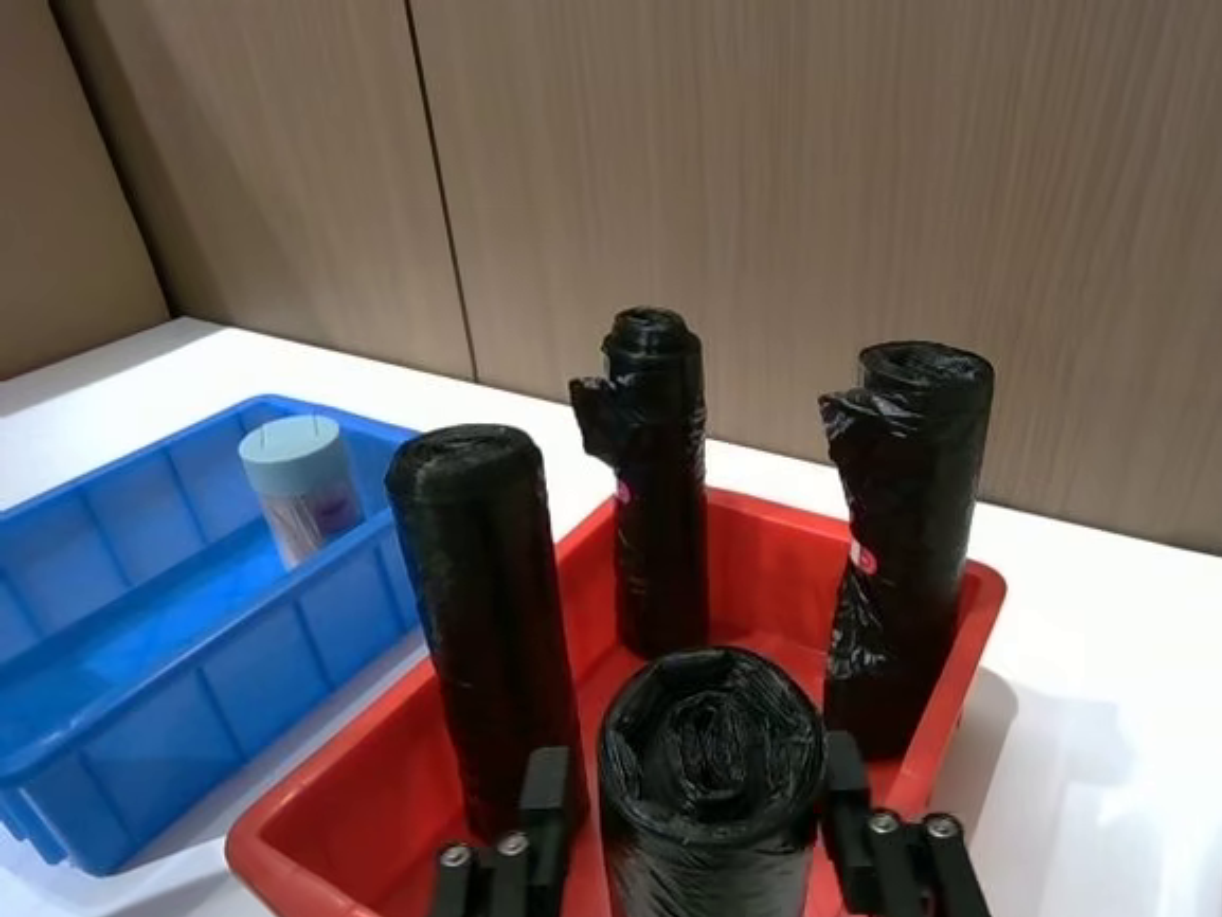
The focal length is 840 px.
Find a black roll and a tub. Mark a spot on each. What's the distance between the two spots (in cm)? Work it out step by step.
Black roll: pixel (712, 788), depth ≈ 14.3 cm
Tub: pixel (295, 486), depth ≈ 41.1 cm
Offset across the image ≈ 20.3 cm
Depth offset = 41.1 - 14.3 = 26.8 cm
Total distance = sqrt(offset across the image^2 + depth offset^2) = sqrt(20.3^2 + 26.8^2) = 33.6 cm
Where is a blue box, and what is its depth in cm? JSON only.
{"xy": [130, 636], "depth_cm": 42.1}
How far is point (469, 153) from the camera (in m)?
0.564
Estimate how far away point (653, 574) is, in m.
0.368
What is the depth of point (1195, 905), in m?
0.288
